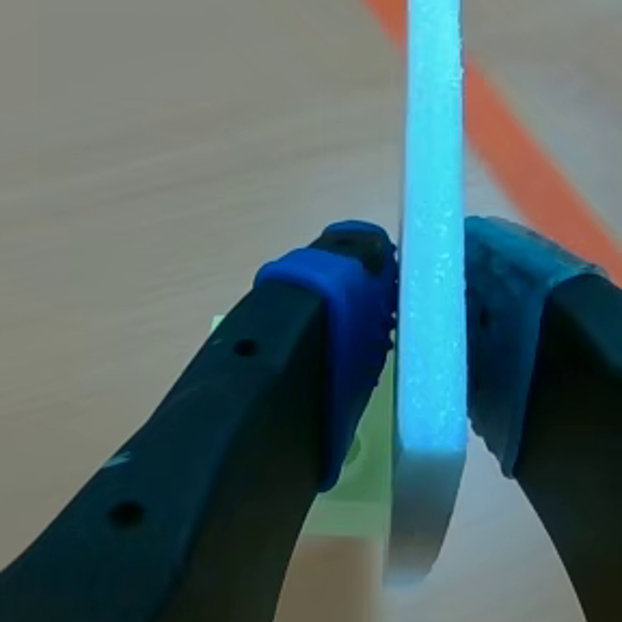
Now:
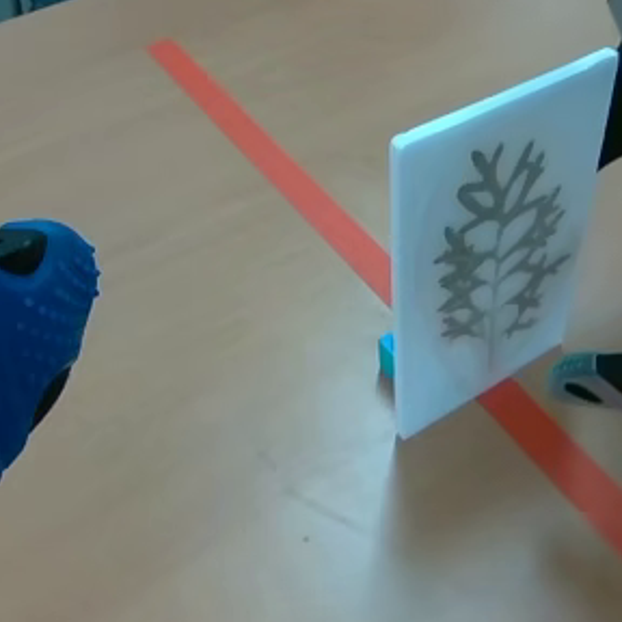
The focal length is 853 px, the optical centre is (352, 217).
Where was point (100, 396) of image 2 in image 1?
[56, 434]
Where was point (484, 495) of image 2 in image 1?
out of view
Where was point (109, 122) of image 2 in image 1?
out of view
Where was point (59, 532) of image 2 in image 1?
out of view
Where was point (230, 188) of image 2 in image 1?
[346, 70]
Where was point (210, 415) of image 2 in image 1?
hidden
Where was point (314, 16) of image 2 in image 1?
out of view
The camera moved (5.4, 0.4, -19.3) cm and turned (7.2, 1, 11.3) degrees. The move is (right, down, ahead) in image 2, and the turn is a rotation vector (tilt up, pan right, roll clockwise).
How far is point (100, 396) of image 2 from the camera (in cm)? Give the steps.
Same point in image 1: (56, 434)
Lens distortion: small
Without the rotation = (56, 434) rotated by (-7.2, -1, -11.3) degrees = (87, 613)
Shift in y = 613 − 396 = 217 px
Pixels from centre = 613 − 217 = 396 px
Depth = (focal length × move down − pixels from centre × move ahead) / shift = (853 × 0.4 − 396 × (-19.3)) / 217 = (341.2 − (-7642.8)) / 217 = 7984 / 217 = 36.8 cm
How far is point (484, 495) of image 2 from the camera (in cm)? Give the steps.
Same point in image 1: out of view, so can't triangulate
Depth by eye ≈ 33.0 cm
